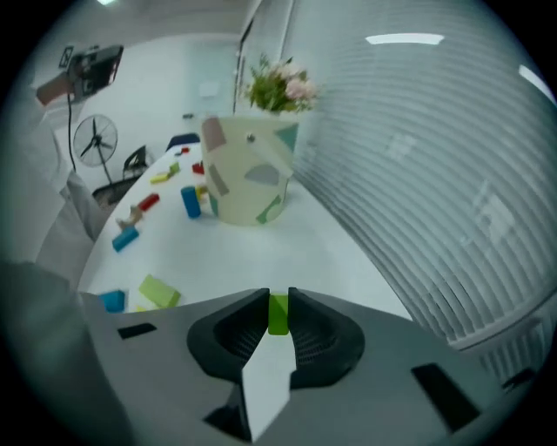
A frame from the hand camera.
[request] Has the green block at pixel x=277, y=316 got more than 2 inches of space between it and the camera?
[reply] Yes
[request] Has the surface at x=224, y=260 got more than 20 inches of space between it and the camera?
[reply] No
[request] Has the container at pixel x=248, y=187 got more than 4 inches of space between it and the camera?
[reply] Yes
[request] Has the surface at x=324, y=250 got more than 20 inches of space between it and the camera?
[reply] No
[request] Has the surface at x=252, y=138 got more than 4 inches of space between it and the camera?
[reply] Yes
